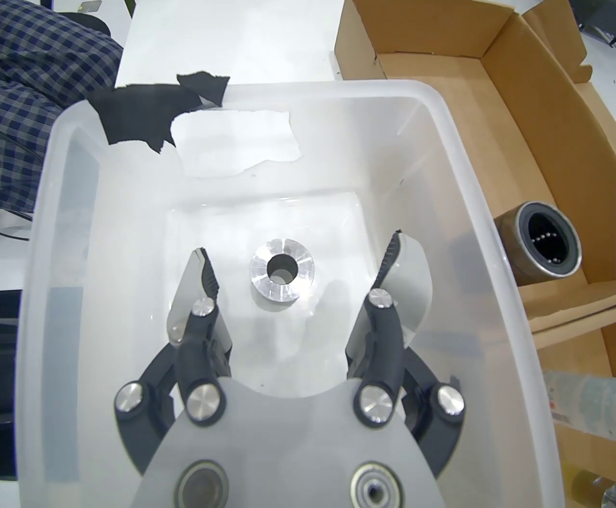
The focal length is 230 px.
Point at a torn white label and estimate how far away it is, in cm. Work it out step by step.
Position in the image: (235, 144)
Edges: (178, 152), (290, 124)
Span in pixels = √((290 − 178)² + (152 − 124)²) = 115 px
True span ≈ 6.9 cm
Distance = focal length × true span / span in pixels = 230 × 6.9 / 115 = 13.8 cm
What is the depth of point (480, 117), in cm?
24.9
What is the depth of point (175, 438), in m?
0.050
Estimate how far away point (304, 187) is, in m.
0.196
